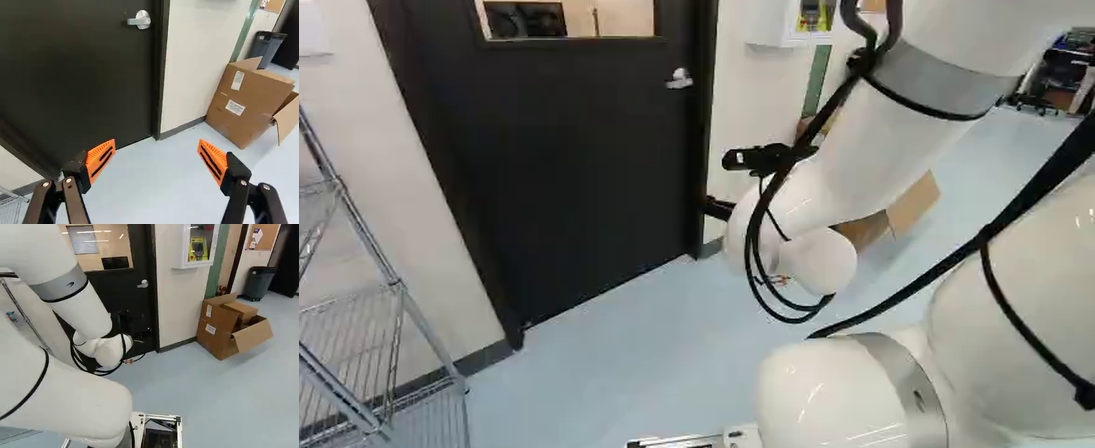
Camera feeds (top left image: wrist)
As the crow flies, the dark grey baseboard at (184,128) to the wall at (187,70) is 0.629 meters.
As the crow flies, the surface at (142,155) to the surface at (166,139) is 0.299 meters.
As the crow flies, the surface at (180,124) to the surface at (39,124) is 1.112 meters.
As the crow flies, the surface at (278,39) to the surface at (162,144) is 3.093 meters.
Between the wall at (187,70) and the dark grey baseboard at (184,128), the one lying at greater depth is the dark grey baseboard.
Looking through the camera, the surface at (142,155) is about 1.007 meters away.
